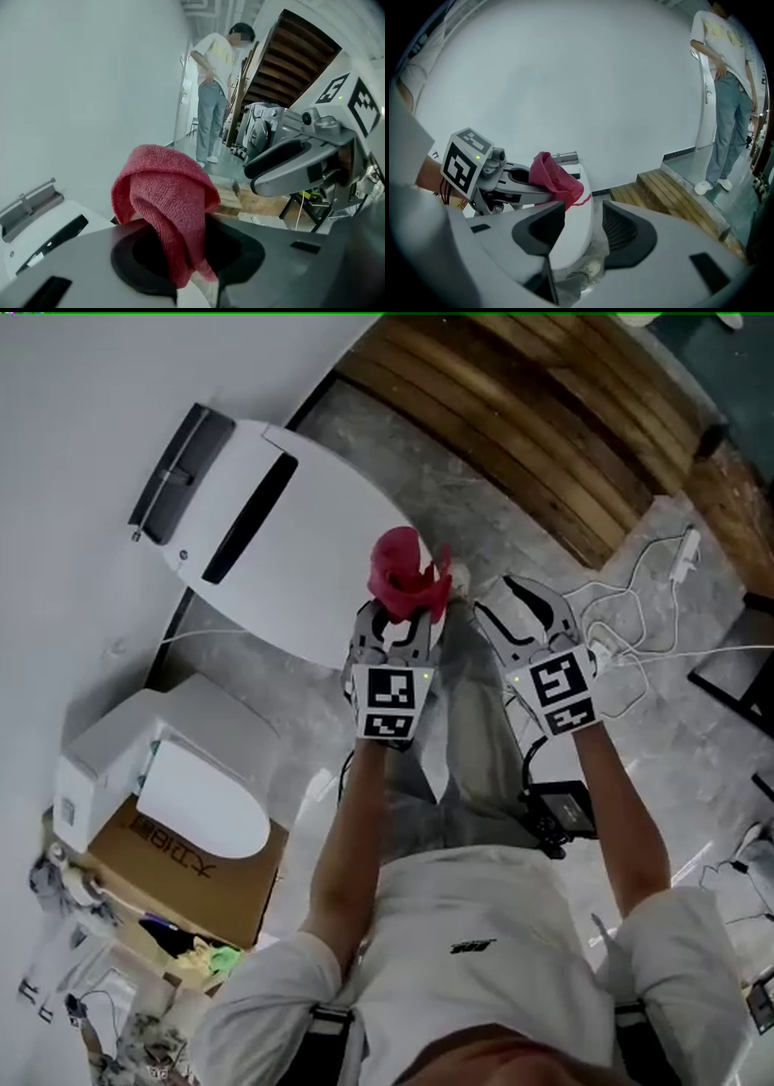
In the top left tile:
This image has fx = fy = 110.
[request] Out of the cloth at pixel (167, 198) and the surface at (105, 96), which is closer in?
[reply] The cloth at pixel (167, 198).
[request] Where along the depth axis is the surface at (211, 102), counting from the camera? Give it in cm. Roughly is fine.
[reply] 106 cm.
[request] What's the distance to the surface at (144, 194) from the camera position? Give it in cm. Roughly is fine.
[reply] 6 cm.
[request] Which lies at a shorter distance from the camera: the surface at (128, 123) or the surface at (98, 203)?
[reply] The surface at (98, 203).
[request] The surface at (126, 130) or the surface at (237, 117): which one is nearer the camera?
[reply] The surface at (126, 130).
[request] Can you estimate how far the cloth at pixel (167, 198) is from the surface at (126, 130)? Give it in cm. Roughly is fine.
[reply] 88 cm.
